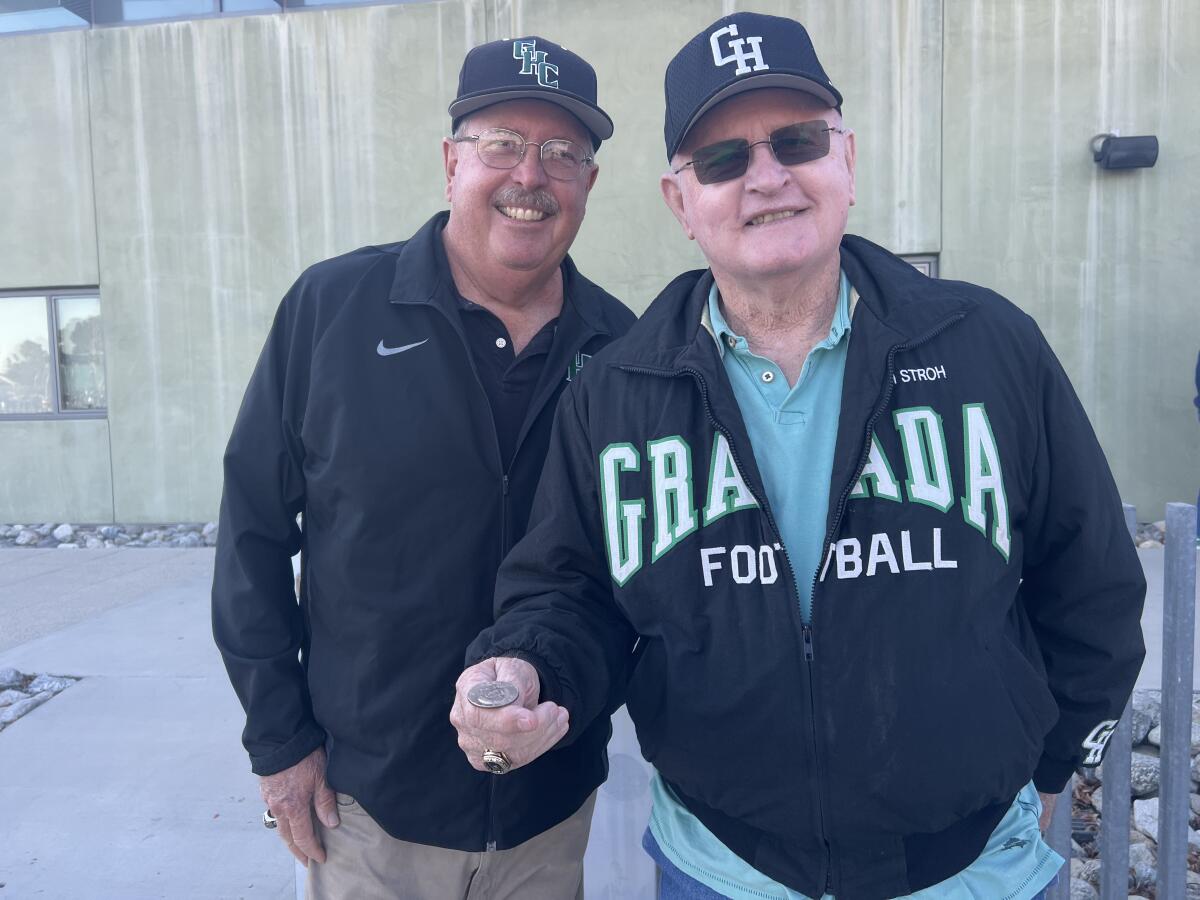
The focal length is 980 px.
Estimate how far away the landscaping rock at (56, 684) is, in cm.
489.8
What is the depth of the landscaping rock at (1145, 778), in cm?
386.3
